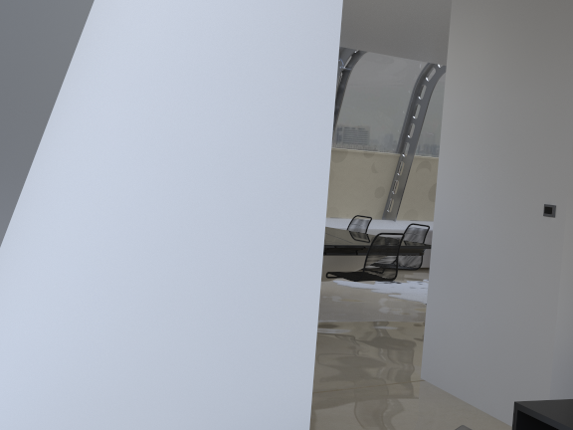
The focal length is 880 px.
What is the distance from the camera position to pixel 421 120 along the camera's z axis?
12.8 m

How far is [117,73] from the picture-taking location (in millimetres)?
2499

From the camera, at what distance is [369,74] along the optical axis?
40.4 feet

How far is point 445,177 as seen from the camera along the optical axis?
618 cm

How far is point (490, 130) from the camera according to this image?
5657 mm

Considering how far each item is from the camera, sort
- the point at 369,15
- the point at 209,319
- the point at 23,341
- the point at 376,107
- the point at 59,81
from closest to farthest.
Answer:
1. the point at 59,81
2. the point at 23,341
3. the point at 209,319
4. the point at 369,15
5. the point at 376,107

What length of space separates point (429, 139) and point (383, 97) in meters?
1.23

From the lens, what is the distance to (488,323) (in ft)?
18.3

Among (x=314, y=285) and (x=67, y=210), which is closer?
(x=67, y=210)

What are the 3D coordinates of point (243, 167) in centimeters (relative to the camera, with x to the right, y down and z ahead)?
(-13, -14, 264)

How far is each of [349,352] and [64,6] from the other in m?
6.42

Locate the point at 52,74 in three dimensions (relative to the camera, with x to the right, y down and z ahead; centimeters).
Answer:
(-22, -13, 84)

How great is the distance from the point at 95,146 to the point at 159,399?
2.49 ft

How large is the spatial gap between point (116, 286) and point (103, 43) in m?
0.68

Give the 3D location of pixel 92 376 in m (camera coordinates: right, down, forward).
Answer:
(-0.55, 0.46, 2.55)

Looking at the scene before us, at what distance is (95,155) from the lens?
2500 mm

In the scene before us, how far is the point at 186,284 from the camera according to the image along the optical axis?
2615mm

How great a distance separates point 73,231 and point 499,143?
3.66 metres

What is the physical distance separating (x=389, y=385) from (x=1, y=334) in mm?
4020

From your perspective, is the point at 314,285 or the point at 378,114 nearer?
the point at 314,285

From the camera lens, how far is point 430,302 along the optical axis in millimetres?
6299

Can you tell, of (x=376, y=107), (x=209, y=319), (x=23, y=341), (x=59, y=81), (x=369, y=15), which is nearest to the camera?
(x=59, y=81)
